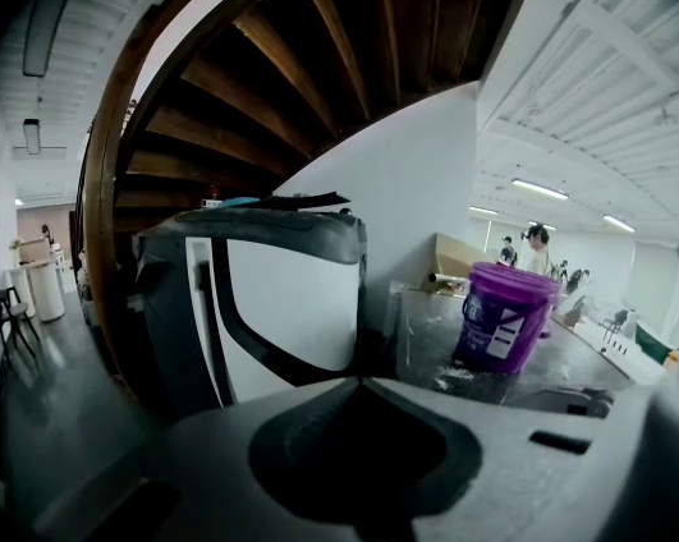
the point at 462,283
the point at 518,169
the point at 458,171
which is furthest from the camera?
the point at 518,169

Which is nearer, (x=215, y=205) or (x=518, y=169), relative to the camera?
(x=215, y=205)

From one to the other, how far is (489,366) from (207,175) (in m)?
1.632

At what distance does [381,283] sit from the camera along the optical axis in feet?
5.321

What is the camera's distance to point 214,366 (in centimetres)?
40.8

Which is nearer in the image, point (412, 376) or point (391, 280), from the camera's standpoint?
point (412, 376)

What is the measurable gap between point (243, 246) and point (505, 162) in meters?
3.927

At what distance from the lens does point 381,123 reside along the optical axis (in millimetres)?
1320

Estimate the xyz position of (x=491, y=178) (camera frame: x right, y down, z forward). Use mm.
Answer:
(2931, -1892, 2944)

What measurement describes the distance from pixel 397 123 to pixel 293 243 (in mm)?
1545

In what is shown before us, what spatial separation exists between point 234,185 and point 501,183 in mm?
4495

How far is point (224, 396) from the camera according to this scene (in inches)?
16.71

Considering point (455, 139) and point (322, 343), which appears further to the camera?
point (455, 139)

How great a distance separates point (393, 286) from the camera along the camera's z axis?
1.294m

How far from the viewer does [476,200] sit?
4052 mm

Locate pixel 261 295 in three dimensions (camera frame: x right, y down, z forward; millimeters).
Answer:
(-160, 50, 384)

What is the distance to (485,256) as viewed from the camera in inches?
51.45

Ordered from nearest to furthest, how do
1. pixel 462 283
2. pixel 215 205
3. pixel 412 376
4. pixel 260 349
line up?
pixel 412 376 < pixel 260 349 < pixel 215 205 < pixel 462 283

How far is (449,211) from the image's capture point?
1371 millimetres

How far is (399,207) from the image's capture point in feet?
4.783

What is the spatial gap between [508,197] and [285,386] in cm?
534.2

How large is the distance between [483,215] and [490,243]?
0.828 m

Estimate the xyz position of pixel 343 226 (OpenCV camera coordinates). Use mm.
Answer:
(8, -106, 457)
